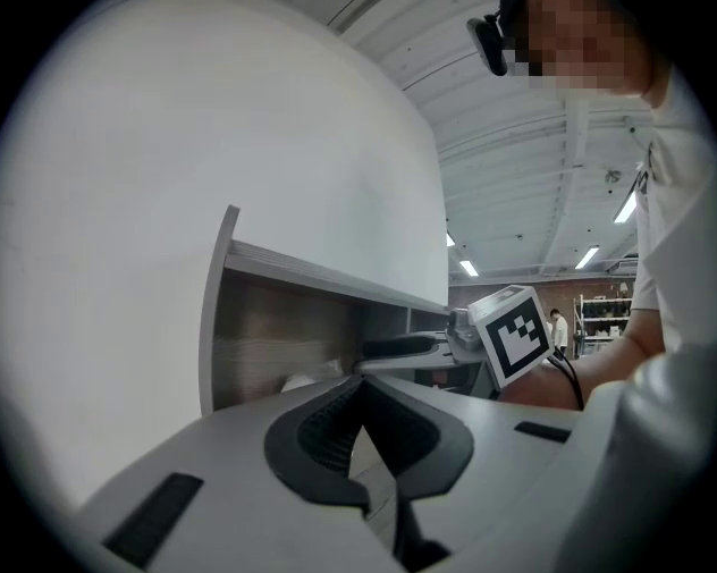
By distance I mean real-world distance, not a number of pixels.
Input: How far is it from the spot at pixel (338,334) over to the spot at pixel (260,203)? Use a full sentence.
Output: Measured in 3D, the distance from the spot at pixel (338,334) to the spot at pixel (260,203) is 30.6 centimetres.
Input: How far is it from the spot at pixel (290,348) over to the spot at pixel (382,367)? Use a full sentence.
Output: Measured in 3D, the distance from the spot at pixel (290,348) to the spot at pixel (382,367) is 20.1 centimetres.
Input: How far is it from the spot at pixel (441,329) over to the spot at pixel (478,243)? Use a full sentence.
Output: Measured in 3D, the distance from the spot at pixel (441,329) to the spot at pixel (478,243) is 343.8 centimetres.
